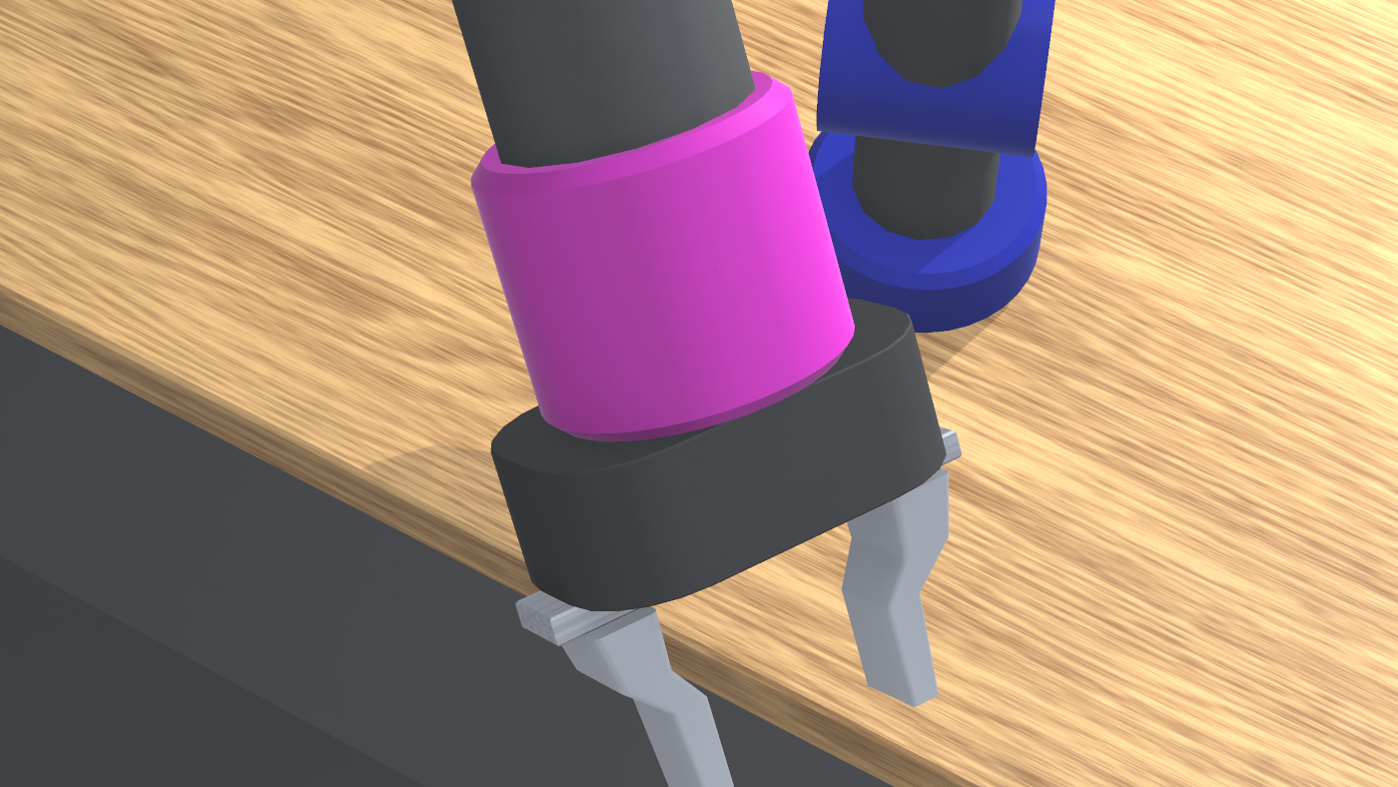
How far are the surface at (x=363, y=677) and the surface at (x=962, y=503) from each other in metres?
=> About 1.056m.
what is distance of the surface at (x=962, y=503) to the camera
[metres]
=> About 0.989m.
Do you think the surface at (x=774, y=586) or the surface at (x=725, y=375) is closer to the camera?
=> The surface at (x=725, y=375).
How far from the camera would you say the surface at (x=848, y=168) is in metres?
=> About 1.020m.
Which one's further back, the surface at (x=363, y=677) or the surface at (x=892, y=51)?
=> The surface at (x=363, y=677).
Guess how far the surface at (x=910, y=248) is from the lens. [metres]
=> About 1.002m.
